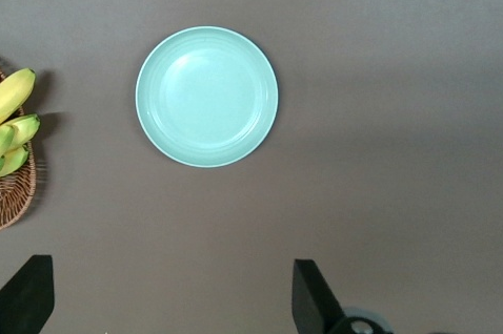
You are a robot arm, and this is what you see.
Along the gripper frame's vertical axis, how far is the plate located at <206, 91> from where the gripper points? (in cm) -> 7.7 cm up
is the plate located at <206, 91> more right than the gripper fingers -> yes
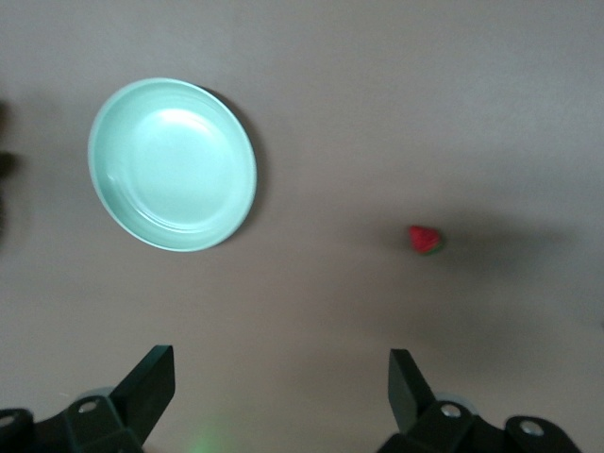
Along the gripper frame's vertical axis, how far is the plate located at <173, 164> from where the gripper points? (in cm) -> 11.7 cm up
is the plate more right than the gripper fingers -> no
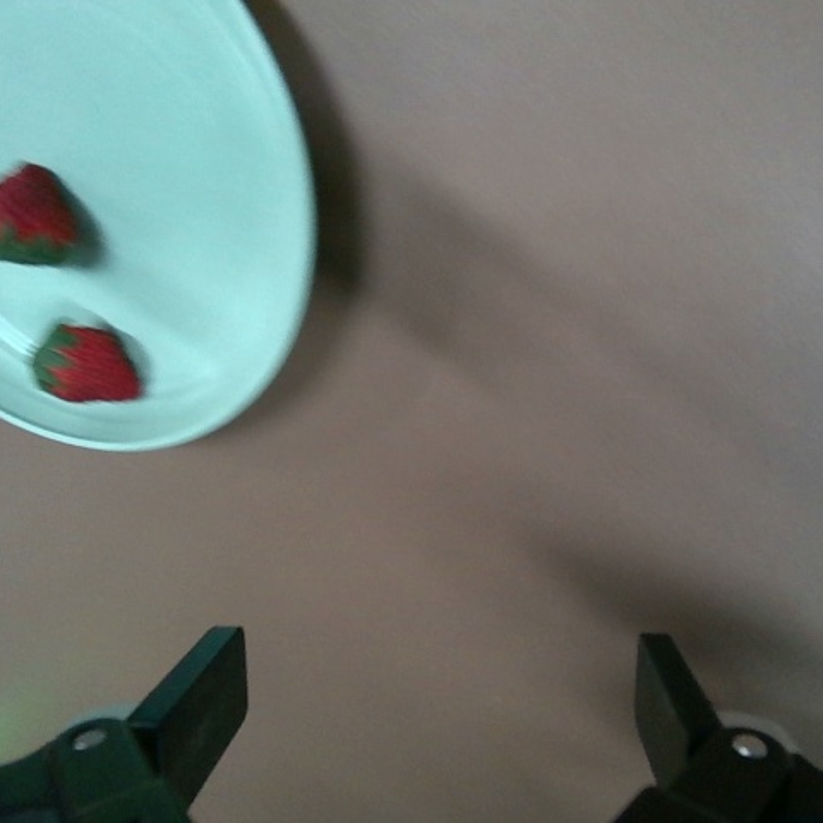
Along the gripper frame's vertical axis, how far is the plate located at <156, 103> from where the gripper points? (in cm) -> 16.5 cm up
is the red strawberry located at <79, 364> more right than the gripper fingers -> no
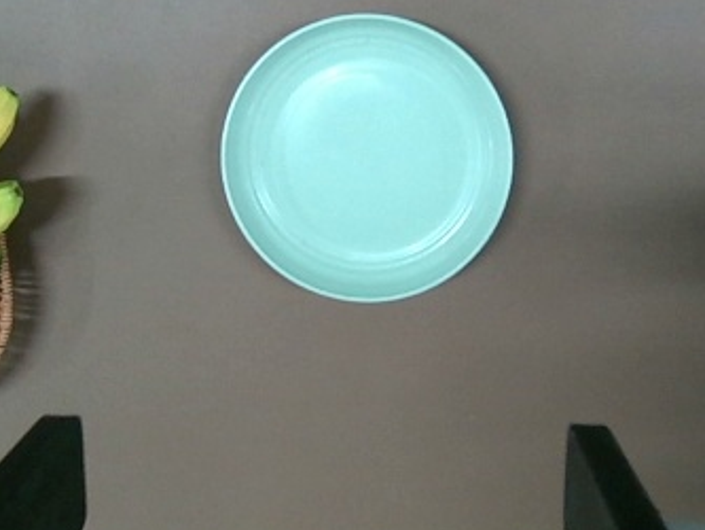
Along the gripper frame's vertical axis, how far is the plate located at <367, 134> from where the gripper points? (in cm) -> 4.3 cm up
